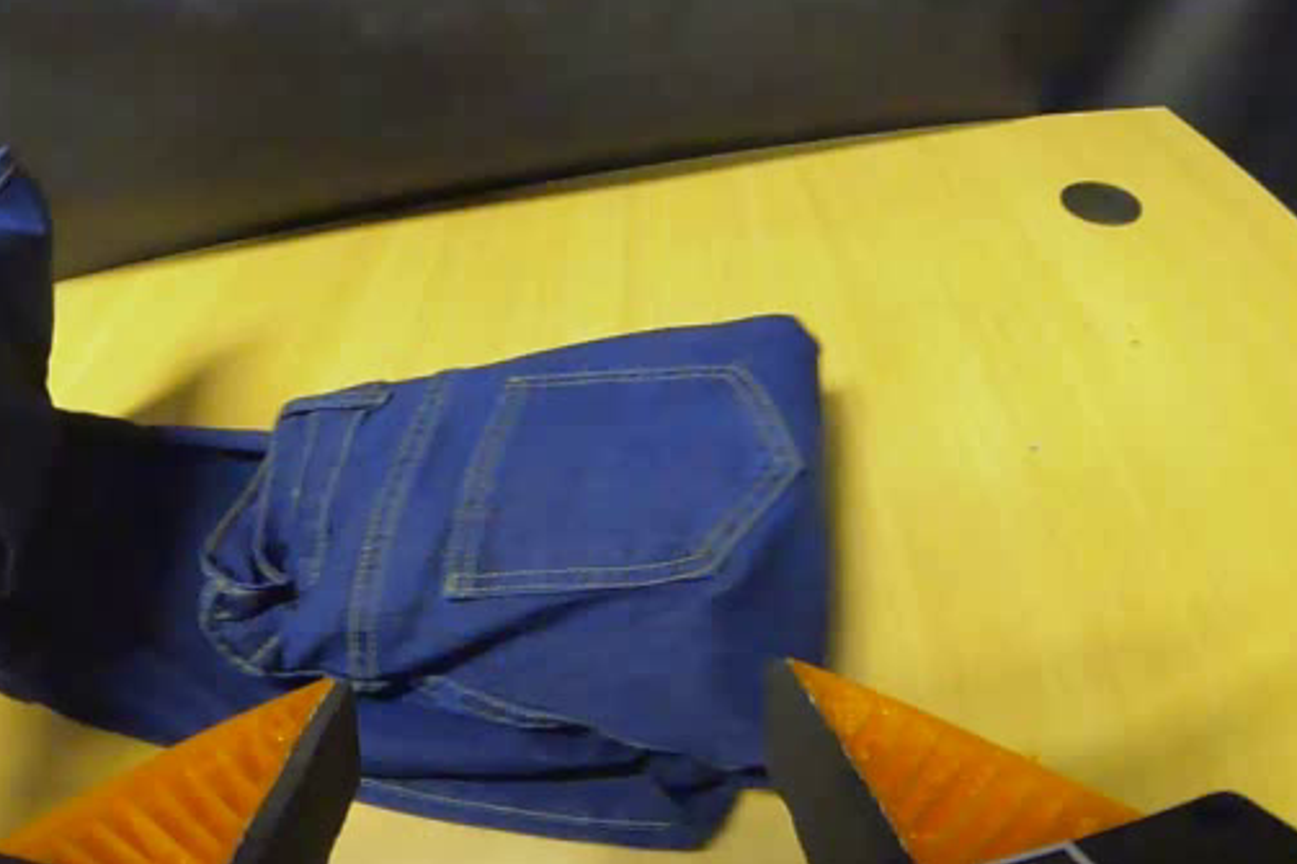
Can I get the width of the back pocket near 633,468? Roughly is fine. 13 cm
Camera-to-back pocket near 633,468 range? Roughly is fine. 31 cm
